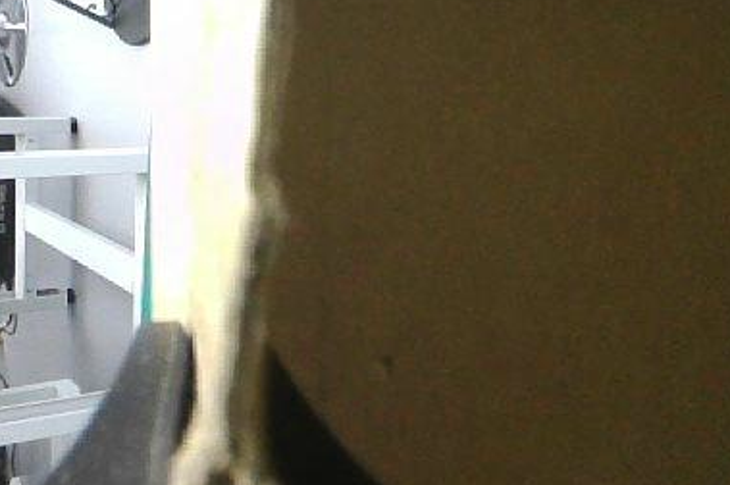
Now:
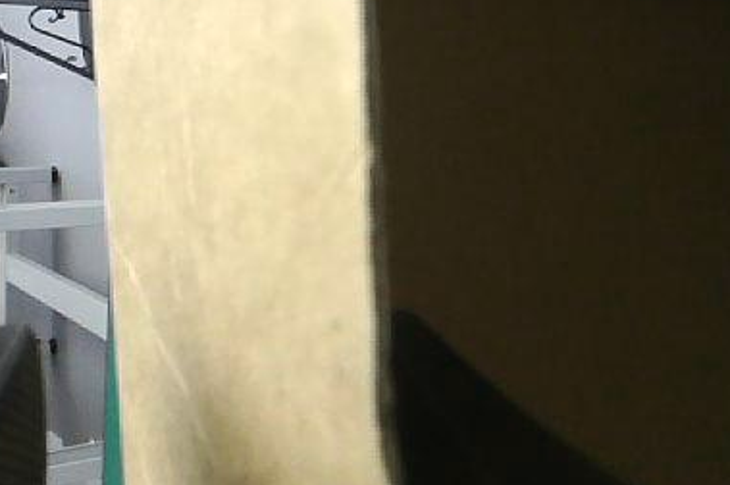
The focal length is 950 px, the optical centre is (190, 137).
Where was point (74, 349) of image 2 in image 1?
[92, 299]
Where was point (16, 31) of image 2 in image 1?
out of view
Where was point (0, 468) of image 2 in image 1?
on the gripper
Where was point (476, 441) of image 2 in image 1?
on the gripper
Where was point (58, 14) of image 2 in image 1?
out of view
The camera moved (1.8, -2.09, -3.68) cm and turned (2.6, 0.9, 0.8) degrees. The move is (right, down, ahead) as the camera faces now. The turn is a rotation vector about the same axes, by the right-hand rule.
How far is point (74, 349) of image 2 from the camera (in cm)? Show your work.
In image 1: (92, 299)
Lens distortion: small
With the camera's turn undone = (92, 299) rotated by (-2.6, -0.9, -0.8) degrees = (79, 346)
Disparity in x = 79 - 74 = 5 px, too small to triangulate
Estimated depth ≈ 291.3 cm
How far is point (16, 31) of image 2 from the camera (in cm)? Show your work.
In image 1: out of view, so can't triangulate
Estimated depth ≈ 321.8 cm
